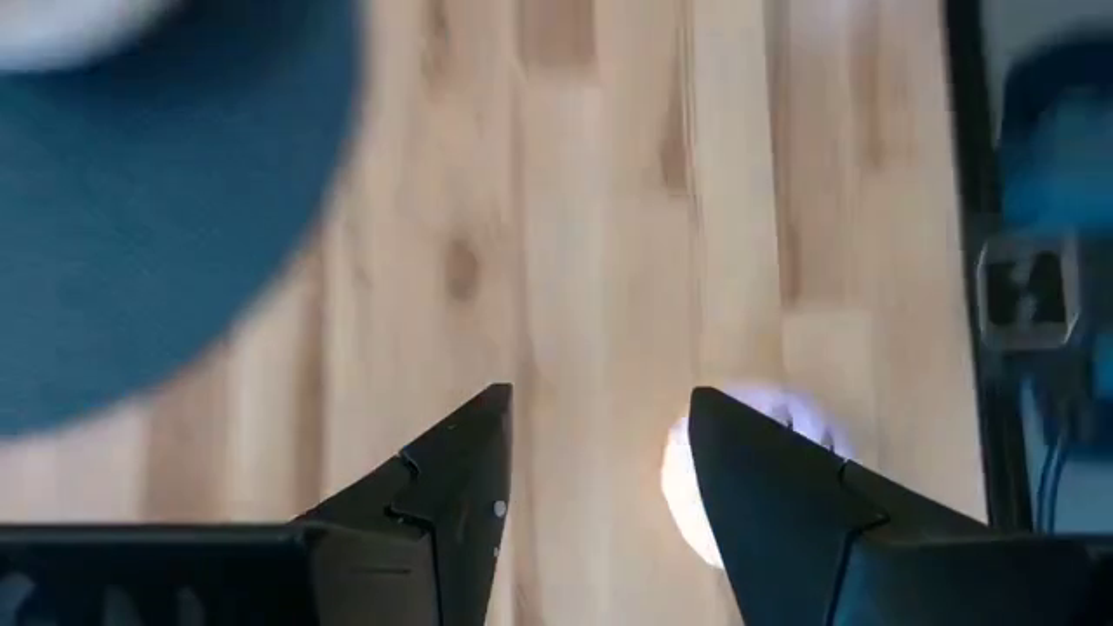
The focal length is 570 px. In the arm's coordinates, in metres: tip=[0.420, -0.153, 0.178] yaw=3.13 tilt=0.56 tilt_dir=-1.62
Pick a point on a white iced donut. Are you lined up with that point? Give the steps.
White iced donut: pixel (59, 33)
Spot straight below the gripper: (576, 427)
Error right in the picture ≈ -0.237 m
Error up in the picture ≈ 0.175 m
Picture right, in the arm's axes = (cos(yaw), sin(yaw)) = (cos(3.13), sin(3.13)) = (-1.000, 0.012)
Picture up, in the arm's axes = (-sin(yaw), cos(yaw)) = (-0.012, -1.000)
Move = error right × picture right + error up × picture up = -0.237 × (-1.000, 0.012) + 0.175 × (-0.012, -1.000) = (0.235, -0.178) m
New position = tip + move = (0.420, -0.153) + (0.235, -0.178) = (0.655, -0.331) m
Length of the move = √(0.235² + (-0.178)²) = 0.295 m
Lined up (within 0.02 m)? 0.295 ≥ 0.02, so no
